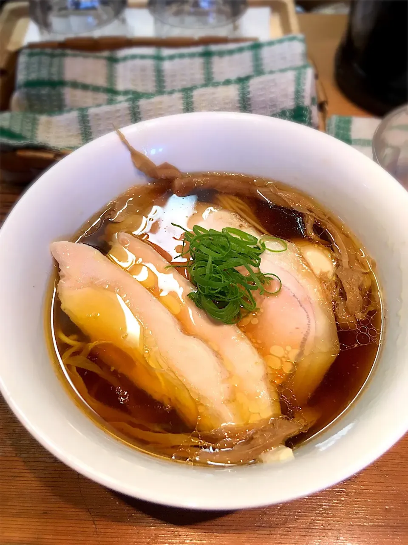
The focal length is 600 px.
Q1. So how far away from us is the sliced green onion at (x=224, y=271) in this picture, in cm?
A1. 26.4 cm

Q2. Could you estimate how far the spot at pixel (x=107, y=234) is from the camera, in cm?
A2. 29.4 cm

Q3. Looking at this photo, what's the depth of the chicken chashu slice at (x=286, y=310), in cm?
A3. 27.3 cm

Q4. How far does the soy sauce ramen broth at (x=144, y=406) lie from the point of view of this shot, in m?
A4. 0.260 m

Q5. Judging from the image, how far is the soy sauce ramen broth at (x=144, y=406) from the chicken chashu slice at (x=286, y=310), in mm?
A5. 76 mm

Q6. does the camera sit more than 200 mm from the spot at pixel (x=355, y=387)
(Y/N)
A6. Y

